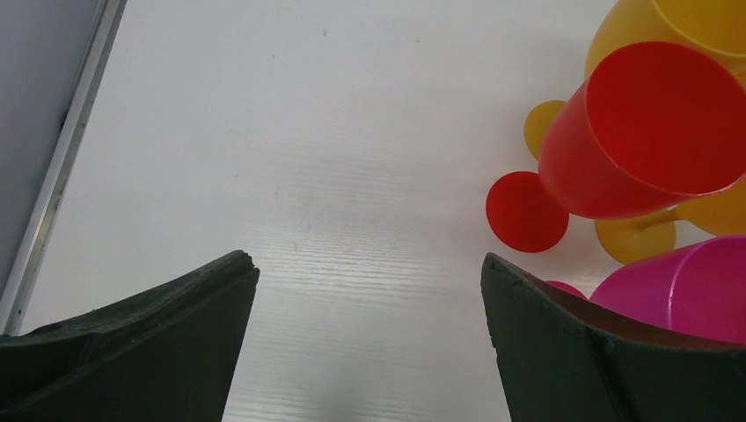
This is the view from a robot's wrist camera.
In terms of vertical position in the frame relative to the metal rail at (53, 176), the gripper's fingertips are further down.
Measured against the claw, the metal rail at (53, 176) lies left.
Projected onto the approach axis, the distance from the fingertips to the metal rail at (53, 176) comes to 15 centimeters.
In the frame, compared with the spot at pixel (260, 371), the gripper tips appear higher.
